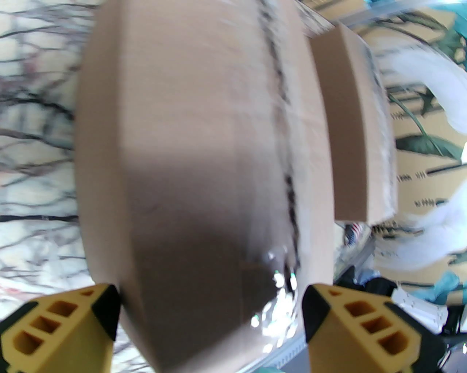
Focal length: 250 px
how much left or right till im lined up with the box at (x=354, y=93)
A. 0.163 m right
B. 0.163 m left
A
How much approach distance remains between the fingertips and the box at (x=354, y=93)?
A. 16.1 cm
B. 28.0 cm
A
